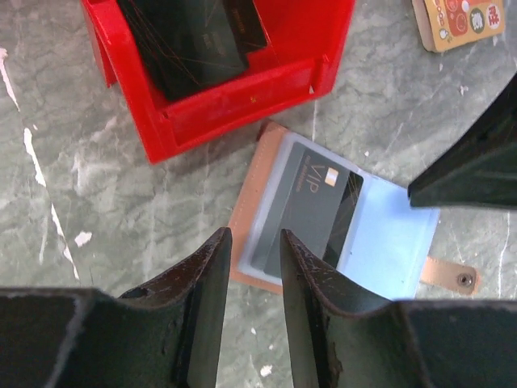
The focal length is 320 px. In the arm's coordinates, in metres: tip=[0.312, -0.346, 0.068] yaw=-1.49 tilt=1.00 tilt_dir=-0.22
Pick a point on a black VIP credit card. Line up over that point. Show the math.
Black VIP credit card: at (315, 201)
Going straight down, the gripper lands at: (225, 231)
Error right in the picture ≈ 0.058 m
Error up in the picture ≈ 0.018 m
Picture right, in the arm's axes = (cos(yaw), sin(yaw)) = (cos(-1.49), sin(-1.49)) = (0.081, -0.997)
Picture up, in the arm's axes = (-sin(yaw), cos(yaw)) = (0.997, 0.081)
Move = error right × picture right + error up × picture up = 0.058 × (0.081, -0.997) + 0.018 × (0.997, 0.081) = (0.023, -0.056) m
New position = tip + move = (0.312, -0.346) + (0.023, -0.056) = (0.335, -0.402) m
Length of the move = √(0.023² + (-0.056)²) = 0.061 m
Lined up before the move (within 0.02 m)? 0.061 ≥ 0.02, so no
